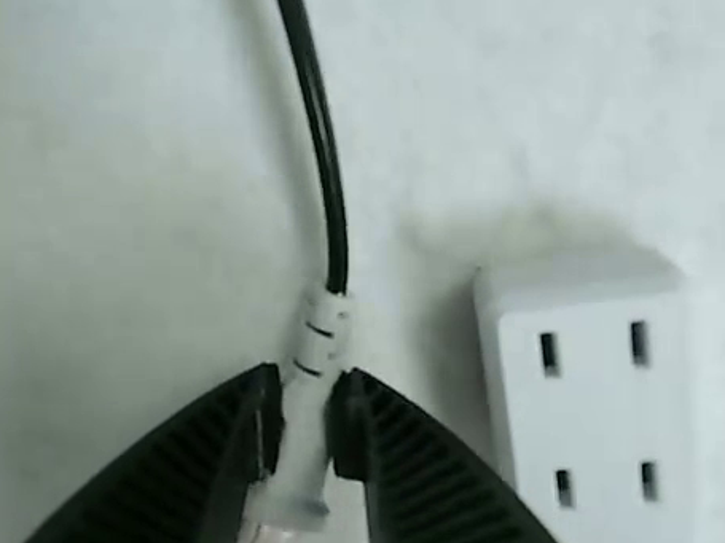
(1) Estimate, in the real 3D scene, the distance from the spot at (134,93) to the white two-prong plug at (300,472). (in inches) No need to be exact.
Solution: Looks like 3 in.
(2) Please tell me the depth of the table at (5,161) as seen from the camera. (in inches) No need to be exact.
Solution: 5 in.
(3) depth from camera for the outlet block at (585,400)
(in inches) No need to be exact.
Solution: Depth: 4 in.
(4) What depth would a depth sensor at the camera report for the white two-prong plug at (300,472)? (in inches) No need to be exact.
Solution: Looks like 5 in.
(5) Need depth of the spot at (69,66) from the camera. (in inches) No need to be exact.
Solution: That's 5 in.
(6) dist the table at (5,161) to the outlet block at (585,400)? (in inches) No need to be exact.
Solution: About 4 in apart.
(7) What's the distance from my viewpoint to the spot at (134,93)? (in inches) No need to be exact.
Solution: The depth is 5 in.
